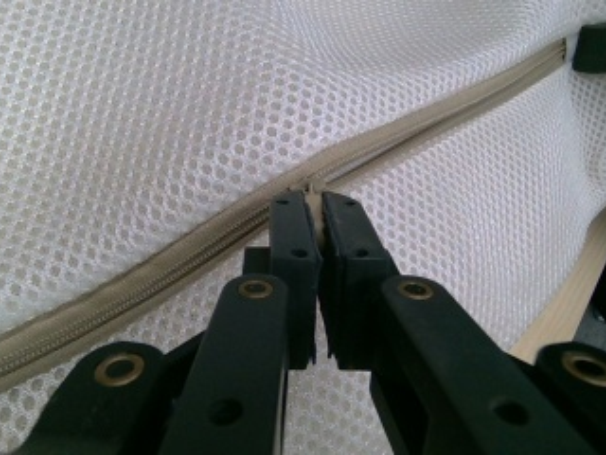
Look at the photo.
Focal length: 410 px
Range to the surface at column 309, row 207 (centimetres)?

10.5 cm.

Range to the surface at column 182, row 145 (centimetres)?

12.1 cm.

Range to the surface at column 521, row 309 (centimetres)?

17.1 cm.

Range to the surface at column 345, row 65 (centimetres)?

15.8 cm.

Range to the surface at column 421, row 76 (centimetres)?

17.0 cm.

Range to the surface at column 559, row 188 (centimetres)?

19.5 cm.

